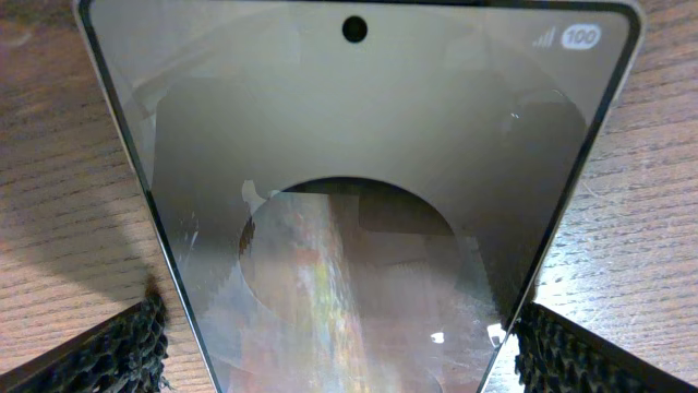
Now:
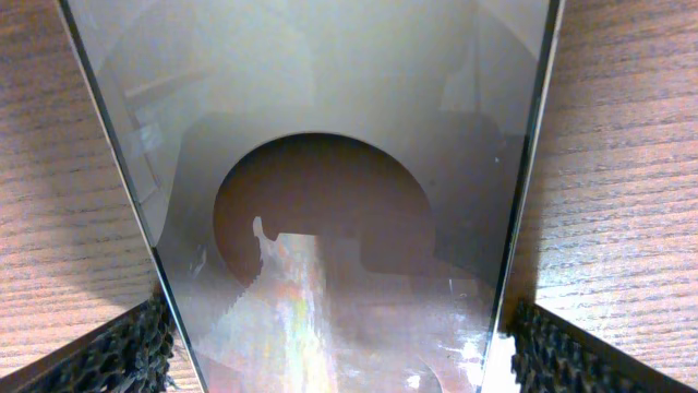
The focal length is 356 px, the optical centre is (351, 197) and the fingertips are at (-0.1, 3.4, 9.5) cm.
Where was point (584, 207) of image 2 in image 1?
[616, 223]
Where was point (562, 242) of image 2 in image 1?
[592, 255]
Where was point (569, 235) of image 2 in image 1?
[600, 248]
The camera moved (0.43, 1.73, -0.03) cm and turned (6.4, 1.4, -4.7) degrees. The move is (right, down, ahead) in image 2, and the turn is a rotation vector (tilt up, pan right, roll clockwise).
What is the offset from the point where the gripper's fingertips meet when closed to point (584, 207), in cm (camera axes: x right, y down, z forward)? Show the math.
In image 1: (616, 223)
Lens distortion: small
Corrected for the turn = (616, 223) rotated by (-6.4, -1.4, 4.7) degrees = (603, 284)
Parallax in y = 284 - 207 = 77 px
Pixels from centre = 284 - 197 = 87 px
Depth = (focal length * move down - pixels from centre * move ahead) / parallax = (356 * 1.73 - 87 * (-0.03)) / 77 = (615.88 - (-2.61)) / 77 = 618.49 / 77 = 8.0 cm
Right of the camera = (x - centre x) * depth / focal length = (584 - 351) * 8.0 / 356 = 5.2 cm
Down from the camera = (y - centre y) * depth / focal length = (207 - 197) * 8.0 / 356 = 0.2 cm
From the fingertips = (right, down, depth) - fingertips = (5.2, 0.2, 8.0) - (-0.1, 3.4, 9.5) = (5.3, -3.2, -1.5) cm
Between the fingers? no
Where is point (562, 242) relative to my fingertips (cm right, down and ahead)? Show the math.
In image 1: (592, 255)
Lens distortion: small
Corrected for the turn = (592, 255) rotated by (-6.4, -1.4, 4.7) degrees = (579, 315)
Parallax in y = 315 - 242 = 73 px
Pixels from centre = 315 - 197 = 118 px
Depth = (focal length * move down - pixels from centre * move ahead) / parallax = (356 * 1.73 - 118 * (-0.03)) / 73 = (615.88 - (-3.54)) / 73 = 619.42 / 73 = 8.5 cm
Right of the camera = (x - centre x) * depth / focal length = (562 - 351) * 8.5 / 356 = 5.0 cm
Down from the camera = (y - centre y) * depth / focal length = (242 - 197) * 8.5 / 356 = 1.1 cm
From the fingertips = (right, down, depth) - fingertips = (5.0, 1.1, 8.5) - (-0.1, 3.4, 9.5) = (5.1, -2.3, -1.0) cm
Between the fingers? no
